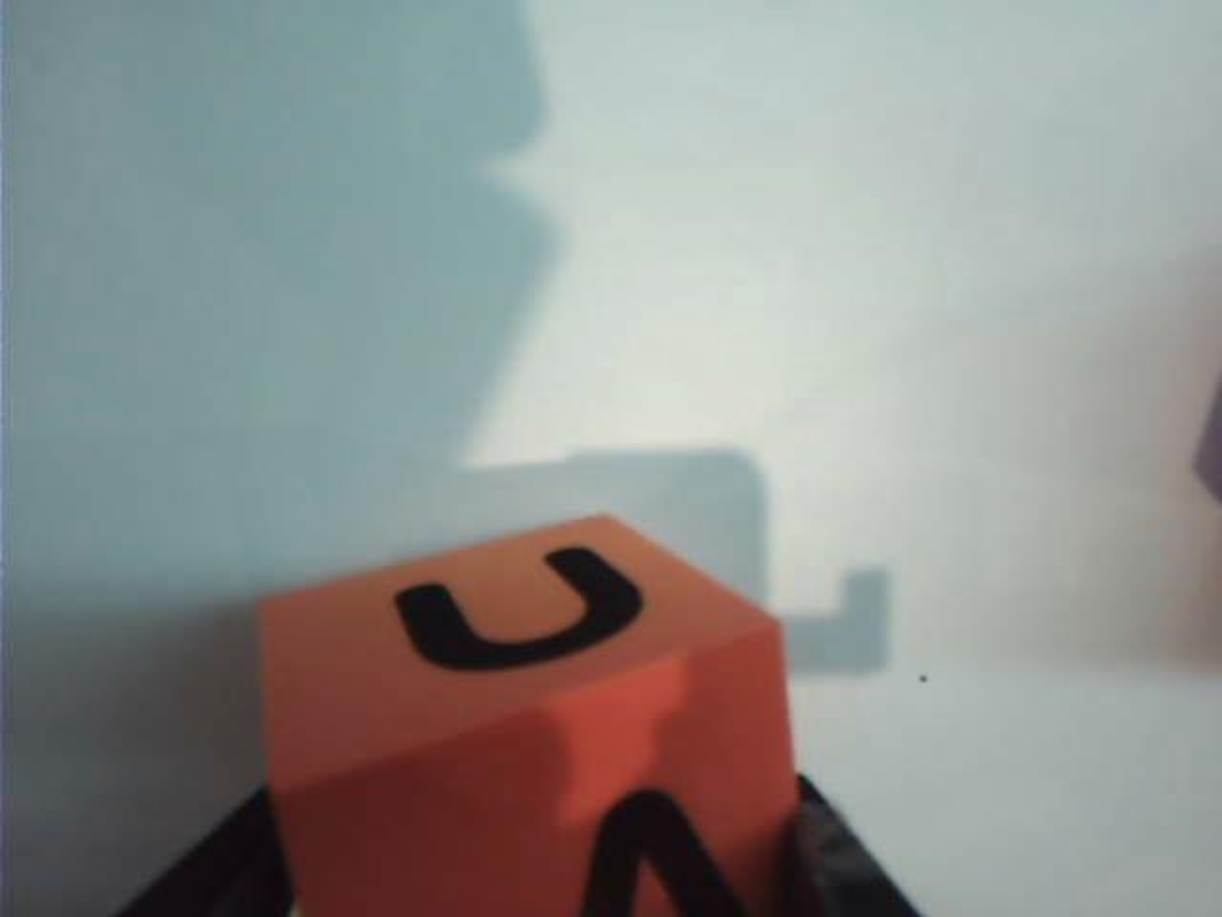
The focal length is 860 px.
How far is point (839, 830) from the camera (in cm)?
8.8
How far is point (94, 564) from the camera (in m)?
0.133
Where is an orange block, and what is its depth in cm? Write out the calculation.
Position in the image: (516, 721)
Opposite edges: (266, 716), (785, 716)
Span in the image = 785 - 266 = 519 px
Physical span ≈ 5.1 cm
Distance from the camera = focal length × physical span / span in the image = 860 × 5.1 / 519 = 8.5 cm
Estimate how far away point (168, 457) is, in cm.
13.0
